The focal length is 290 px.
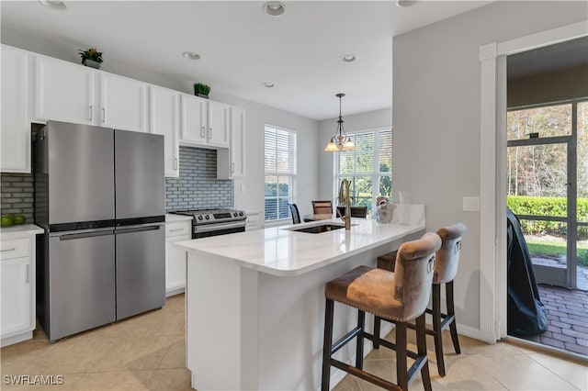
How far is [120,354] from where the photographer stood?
7.44 ft

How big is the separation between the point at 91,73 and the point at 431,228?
3.61 metres

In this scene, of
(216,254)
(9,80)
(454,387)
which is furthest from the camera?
(9,80)

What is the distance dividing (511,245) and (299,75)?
3.07 m

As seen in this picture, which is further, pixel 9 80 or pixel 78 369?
pixel 9 80

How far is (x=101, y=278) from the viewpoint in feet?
8.85

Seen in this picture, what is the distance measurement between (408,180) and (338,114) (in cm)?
353

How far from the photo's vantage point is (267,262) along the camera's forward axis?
4.66 ft

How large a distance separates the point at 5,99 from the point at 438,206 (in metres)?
3.83

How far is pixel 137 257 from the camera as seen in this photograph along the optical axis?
2.95 metres

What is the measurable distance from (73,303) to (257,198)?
3088mm

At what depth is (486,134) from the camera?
7.86 ft

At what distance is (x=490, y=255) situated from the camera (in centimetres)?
240

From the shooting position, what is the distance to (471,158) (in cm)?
248

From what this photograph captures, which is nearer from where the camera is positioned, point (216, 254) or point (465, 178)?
point (216, 254)

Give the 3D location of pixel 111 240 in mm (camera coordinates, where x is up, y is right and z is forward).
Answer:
(-427, -1711, 2758)

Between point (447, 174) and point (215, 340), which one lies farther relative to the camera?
point (447, 174)

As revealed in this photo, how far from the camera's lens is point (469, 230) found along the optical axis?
2504 millimetres

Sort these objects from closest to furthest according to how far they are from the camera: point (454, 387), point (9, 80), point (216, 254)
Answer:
1. point (216, 254)
2. point (454, 387)
3. point (9, 80)

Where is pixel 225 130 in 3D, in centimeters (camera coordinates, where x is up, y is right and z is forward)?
(92, -97, 417)

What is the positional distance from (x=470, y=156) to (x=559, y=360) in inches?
64.1

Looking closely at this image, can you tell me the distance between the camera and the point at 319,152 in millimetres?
6641

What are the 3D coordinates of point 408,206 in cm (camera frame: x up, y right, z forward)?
(-11, 110, 283)
